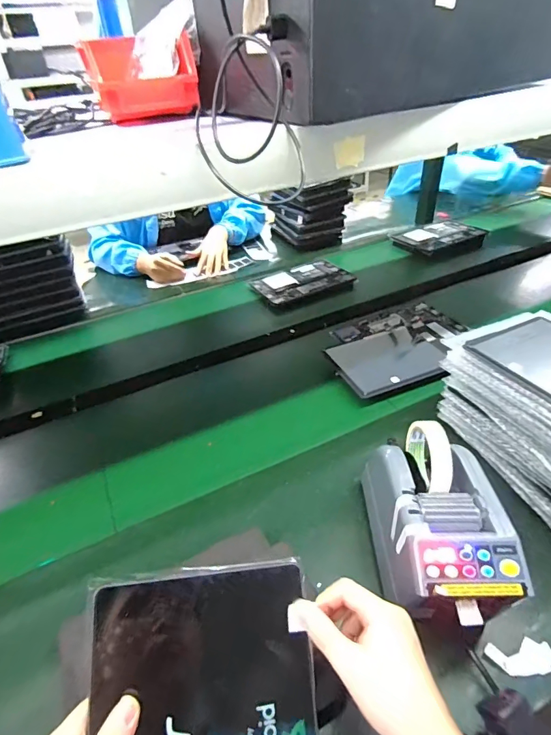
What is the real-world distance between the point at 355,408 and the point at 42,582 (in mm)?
535

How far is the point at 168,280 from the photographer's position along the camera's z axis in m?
1.185

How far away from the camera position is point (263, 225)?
56.76 inches

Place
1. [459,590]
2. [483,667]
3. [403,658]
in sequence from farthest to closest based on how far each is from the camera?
[483,667], [459,590], [403,658]

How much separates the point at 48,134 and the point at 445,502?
0.575 metres

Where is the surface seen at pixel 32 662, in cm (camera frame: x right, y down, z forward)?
(-27.5, 33.4, 44.0)

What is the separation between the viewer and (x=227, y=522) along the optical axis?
55.6cm

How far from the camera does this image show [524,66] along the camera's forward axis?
0.460 metres

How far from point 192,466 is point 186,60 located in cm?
54.1

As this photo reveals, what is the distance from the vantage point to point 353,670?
0.300 metres

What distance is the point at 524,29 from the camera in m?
0.435

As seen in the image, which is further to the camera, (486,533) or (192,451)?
(192,451)

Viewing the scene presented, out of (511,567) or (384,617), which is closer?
(384,617)

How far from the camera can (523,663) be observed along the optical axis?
1.407 ft

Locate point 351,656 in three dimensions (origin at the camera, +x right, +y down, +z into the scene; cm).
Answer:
(5.8, 22.2, 30.5)

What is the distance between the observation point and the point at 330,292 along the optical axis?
1.076 meters

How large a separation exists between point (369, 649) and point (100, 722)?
0.201 m

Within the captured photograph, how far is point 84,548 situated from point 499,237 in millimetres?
1698

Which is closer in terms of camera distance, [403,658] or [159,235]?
[403,658]

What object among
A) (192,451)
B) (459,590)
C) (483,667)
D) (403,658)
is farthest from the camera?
(192,451)

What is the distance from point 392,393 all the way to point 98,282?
0.990m

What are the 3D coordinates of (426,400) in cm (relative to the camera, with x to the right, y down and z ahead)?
(26.4, 5.9, 71.1)

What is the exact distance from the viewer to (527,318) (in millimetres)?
650
